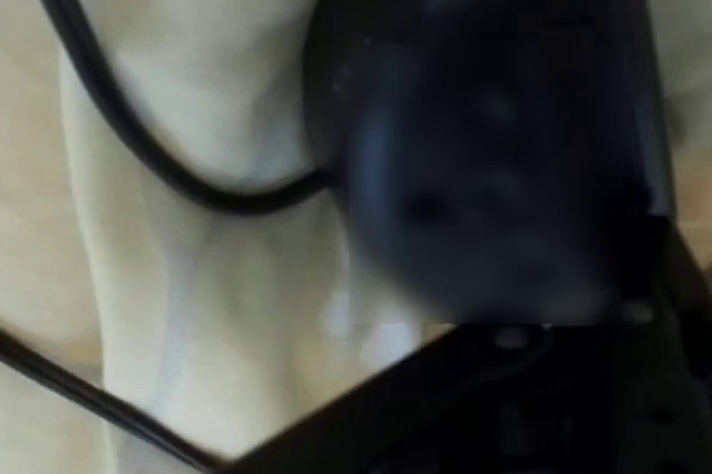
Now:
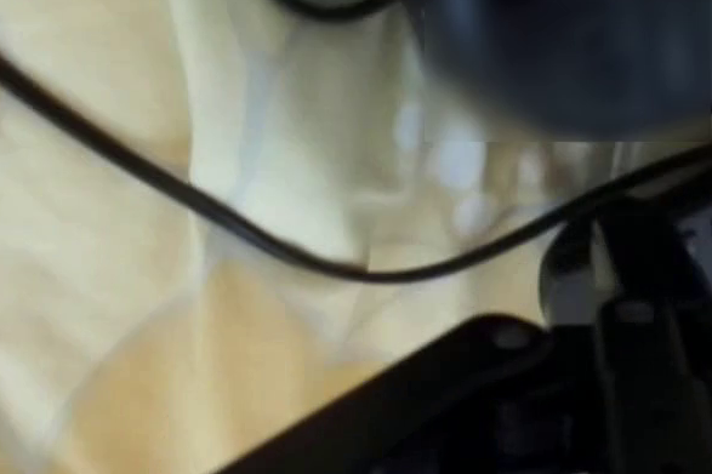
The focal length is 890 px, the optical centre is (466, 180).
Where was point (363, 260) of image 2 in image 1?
hidden
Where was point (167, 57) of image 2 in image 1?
[83, 264]
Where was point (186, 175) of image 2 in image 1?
[98, 379]
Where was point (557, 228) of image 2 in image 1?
hidden
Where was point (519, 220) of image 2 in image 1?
hidden
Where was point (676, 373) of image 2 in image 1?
on the gripper
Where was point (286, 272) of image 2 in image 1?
out of view
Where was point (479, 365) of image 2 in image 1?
on the gripper
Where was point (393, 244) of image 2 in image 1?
hidden
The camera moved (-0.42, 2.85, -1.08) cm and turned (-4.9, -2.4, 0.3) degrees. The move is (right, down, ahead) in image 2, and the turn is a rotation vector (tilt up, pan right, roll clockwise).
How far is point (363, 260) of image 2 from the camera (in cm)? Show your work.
Same point in image 1: hidden, so can't triangulate
Depth by eye ≈ 22.3 cm
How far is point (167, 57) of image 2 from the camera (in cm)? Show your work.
Same point in image 1: (83, 264)
Lens distortion: small
Without the rotation = (83, 264) rotated by (4.9, 2.4, -0.3) degrees = (128, 189)
Shift in y = 189 - 57 = 132 px
Pixels from centre = 189 - 180 = 9 px
Depth = (focal length × move down - pixels from centre × move ahead) / shift = (890 × 2.85 - 9 × (-1.08)) / 132 = (2536.5 - (-9.72)) / 132 = 2546.22 / 132 = 19.3 cm
